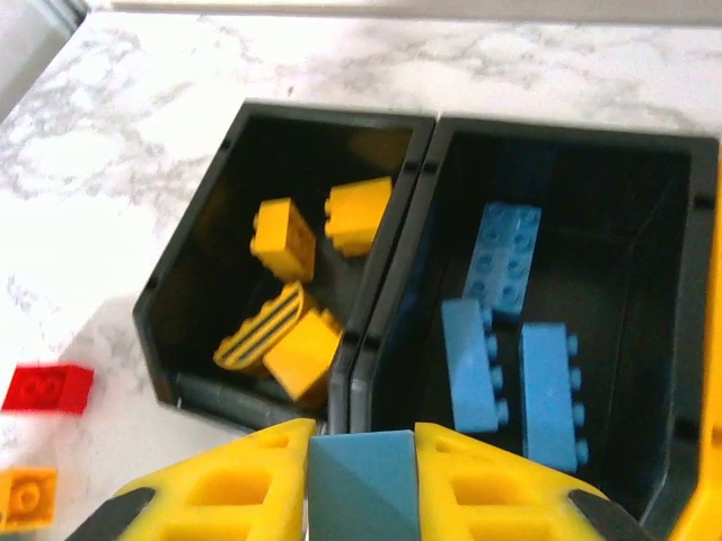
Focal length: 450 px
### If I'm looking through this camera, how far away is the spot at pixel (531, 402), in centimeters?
19.9 cm

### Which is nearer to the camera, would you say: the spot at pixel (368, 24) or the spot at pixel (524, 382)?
the spot at pixel (524, 382)

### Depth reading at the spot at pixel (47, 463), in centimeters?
28.8 cm

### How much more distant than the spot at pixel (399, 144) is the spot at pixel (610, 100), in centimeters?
5.5 cm

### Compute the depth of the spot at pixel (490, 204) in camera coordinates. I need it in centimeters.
25.5 cm

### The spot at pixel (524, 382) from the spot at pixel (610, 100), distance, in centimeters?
20.9 cm

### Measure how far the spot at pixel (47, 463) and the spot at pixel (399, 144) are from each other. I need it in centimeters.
30.1 cm

